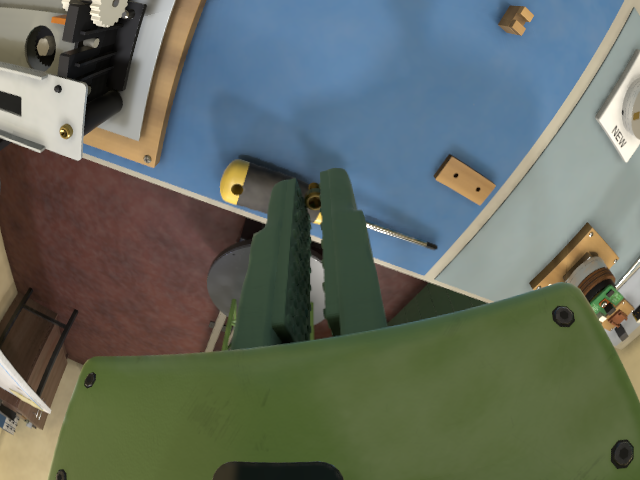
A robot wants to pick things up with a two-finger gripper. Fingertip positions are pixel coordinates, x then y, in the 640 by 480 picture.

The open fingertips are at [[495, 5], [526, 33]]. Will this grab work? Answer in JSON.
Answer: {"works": true}

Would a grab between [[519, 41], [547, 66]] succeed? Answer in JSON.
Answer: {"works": false, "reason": "misses"}

